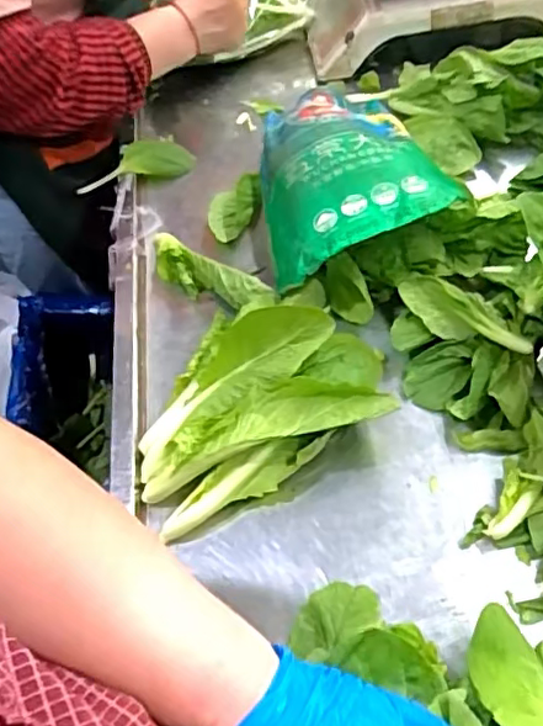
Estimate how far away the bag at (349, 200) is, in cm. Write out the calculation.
Endpoints: (273, 282), (460, 185)
Actual size ≈ 21.1 cm
Size in pixels = √((460 - 273)² + (282 - 185)²) = 211 px
Focal length ≈ 690 px
Depth = focal length · actual size / size in pixels = 690 · 21.1 / 211 = 69.0 cm
